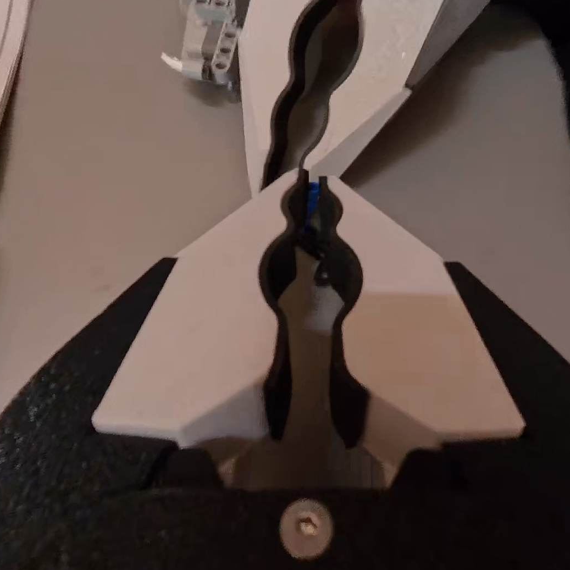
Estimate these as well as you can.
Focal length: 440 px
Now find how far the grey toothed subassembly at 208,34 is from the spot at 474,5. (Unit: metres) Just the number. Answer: 0.113
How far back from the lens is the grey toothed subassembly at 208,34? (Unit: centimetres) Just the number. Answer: 18.4
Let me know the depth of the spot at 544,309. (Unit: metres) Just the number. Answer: 0.178
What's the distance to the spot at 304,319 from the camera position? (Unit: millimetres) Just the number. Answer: 166
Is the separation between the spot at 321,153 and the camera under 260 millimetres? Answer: Yes.
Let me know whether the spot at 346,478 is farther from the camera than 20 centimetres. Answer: No.
